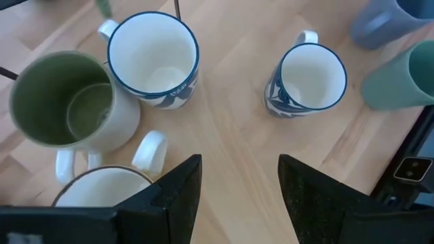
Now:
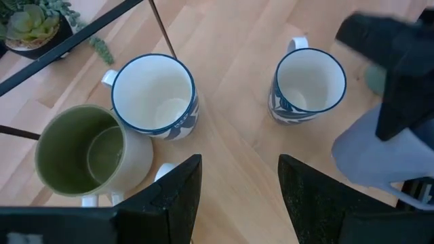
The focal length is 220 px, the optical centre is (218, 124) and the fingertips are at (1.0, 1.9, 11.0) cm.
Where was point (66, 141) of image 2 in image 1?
[47, 87]
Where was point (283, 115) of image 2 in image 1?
[277, 106]
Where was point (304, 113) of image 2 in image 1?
[299, 108]
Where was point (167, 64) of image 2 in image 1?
[174, 26]
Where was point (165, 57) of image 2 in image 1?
[172, 18]
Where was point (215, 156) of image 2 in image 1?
[202, 135]
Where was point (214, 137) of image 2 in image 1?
[205, 115]
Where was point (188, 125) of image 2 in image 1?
[183, 95]
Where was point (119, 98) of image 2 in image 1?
[116, 53]
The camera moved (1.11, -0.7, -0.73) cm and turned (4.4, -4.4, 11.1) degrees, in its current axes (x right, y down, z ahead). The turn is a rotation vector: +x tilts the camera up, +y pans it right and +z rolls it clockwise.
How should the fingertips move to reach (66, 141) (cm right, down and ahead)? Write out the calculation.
In image 1: (47, 87)
Lens distortion: small
With the camera's turn undone = (47, 87) rotated by (-4.4, 4.4, -11.1) degrees = (71, 136)
Disparity in x = 71 − 66 = 5 px, too small to triangulate
Estimated depth ≈ 25.6 cm
Right of the camera ≈ -18.0 cm
Down from the camera ≈ 2.0 cm
From the fingertips = (right, down, depth) − fingertips = (-18.0, 2.0, 25.6) − (1.0, 1.9, 11.0) = (-19.0, 0.1, 14.6) cm
Would closing now pinch that exact spot? no
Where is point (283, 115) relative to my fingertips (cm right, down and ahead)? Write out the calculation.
In image 1: (277, 106)
Lens distortion: small
With the camera's turn undone = (277, 106) rotated by (-4.4, 4.4, -11.1) degrees = (292, 110)
Disparity in x = 292 − 283 = 9 px, too small to triangulate
Estimated depth ≈ 30.6 cm
Right of the camera ≈ 8.9 cm
Down from the camera ≈ -1.2 cm
From the fingertips = (right, down, depth) − fingertips = (8.9, -1.2, 30.6) − (1.0, 1.9, 11.0) = (7.9, -3.1, 19.6) cm
Would closing now pinch that exact spot? no
